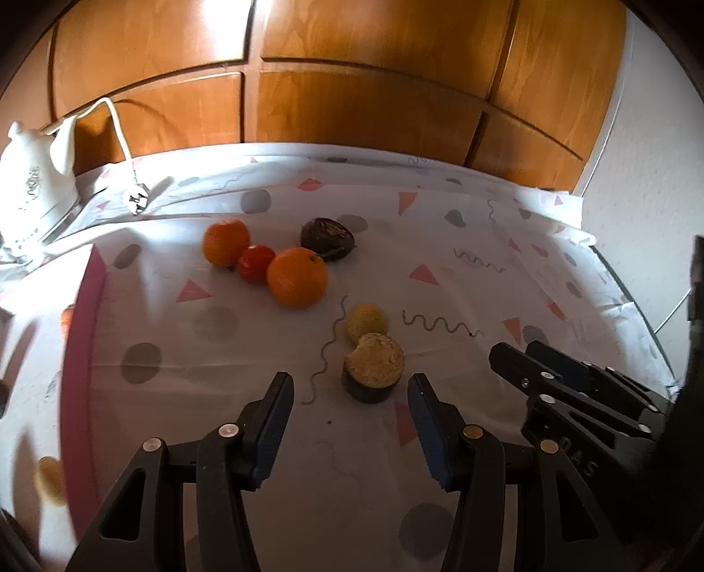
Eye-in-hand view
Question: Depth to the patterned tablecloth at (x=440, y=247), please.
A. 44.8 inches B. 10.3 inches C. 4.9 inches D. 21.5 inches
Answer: B

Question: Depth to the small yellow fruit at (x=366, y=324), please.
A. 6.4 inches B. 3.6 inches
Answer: A

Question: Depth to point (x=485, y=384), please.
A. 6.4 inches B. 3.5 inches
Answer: A

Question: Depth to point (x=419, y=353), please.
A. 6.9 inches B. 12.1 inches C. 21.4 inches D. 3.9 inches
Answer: A

